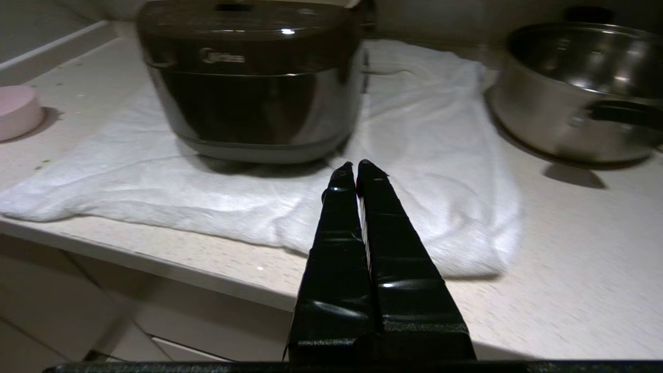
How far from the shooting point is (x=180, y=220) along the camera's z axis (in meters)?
0.40

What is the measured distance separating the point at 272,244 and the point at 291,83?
0.17 m

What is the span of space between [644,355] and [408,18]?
0.65 metres

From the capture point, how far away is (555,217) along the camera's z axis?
0.39m

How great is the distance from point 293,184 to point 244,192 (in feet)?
0.21

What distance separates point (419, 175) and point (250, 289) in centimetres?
25.2

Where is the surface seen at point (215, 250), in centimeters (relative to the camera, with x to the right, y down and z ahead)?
(-13.2, 6.7, 37.3)

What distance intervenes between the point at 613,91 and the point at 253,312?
0.64 metres

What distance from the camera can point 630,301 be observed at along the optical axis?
0.32 meters

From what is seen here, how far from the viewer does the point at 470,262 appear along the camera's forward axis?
31.9 centimetres

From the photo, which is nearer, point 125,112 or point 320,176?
point 320,176

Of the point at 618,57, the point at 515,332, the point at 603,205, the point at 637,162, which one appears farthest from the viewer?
the point at 618,57

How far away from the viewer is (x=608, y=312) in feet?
1.02

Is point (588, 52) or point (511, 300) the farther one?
point (588, 52)

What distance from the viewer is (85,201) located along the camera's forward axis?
41.7 centimetres

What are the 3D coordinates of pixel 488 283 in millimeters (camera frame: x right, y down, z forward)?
(157, 94, 332)

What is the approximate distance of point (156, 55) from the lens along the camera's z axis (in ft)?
1.11

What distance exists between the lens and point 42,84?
0.69m

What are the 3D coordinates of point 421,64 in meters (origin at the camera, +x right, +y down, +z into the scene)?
(0.174, -0.245, 0.638)

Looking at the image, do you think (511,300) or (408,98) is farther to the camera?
(408,98)

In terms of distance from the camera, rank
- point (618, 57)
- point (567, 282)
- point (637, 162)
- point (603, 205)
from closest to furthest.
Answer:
point (567, 282) → point (603, 205) → point (637, 162) → point (618, 57)

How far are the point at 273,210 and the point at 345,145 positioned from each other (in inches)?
5.76

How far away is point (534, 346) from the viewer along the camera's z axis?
0.954 ft
